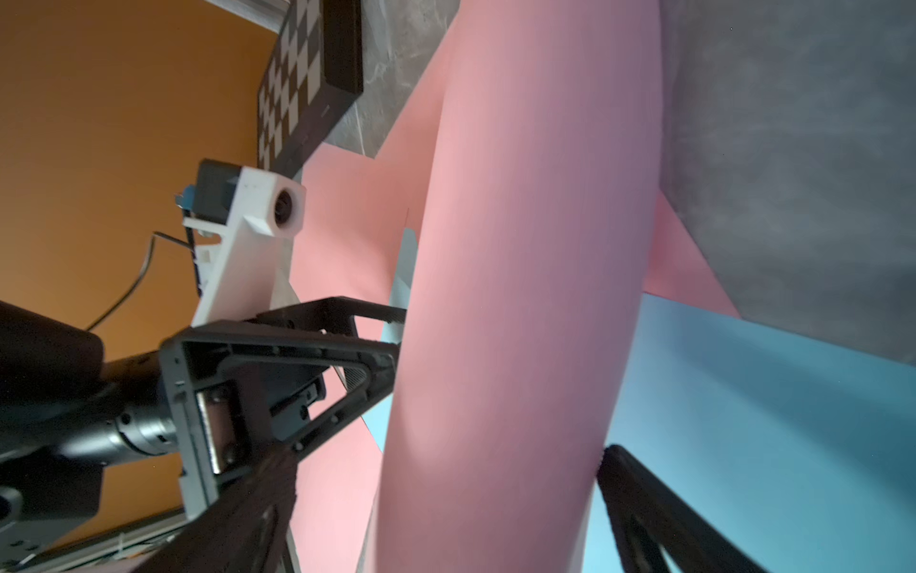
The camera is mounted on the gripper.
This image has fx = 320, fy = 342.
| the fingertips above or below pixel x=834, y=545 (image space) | Above. |
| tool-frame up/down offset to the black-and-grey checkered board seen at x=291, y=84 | Up by 0.111m. |
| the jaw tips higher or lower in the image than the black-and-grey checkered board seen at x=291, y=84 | Lower. |
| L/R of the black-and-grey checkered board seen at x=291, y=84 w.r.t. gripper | Left. |
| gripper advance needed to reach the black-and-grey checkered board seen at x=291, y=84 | 0.378m. |
